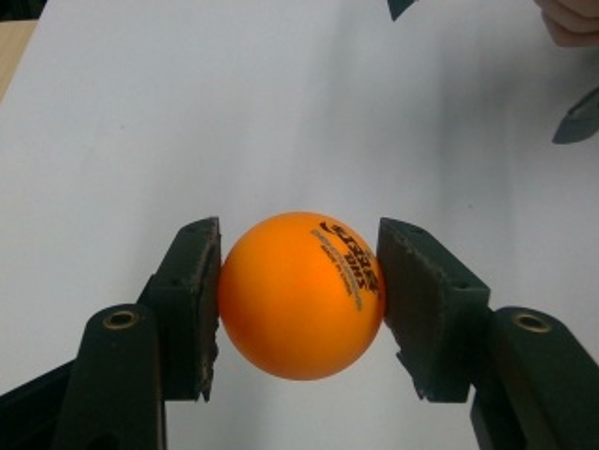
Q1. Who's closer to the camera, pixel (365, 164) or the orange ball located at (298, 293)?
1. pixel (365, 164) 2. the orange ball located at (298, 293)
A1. 2. the orange ball located at (298, 293)

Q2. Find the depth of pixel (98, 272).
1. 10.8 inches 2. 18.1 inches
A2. 1. 10.8 inches

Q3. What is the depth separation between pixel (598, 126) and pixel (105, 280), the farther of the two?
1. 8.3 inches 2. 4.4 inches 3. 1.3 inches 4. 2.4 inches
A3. 2. 4.4 inches

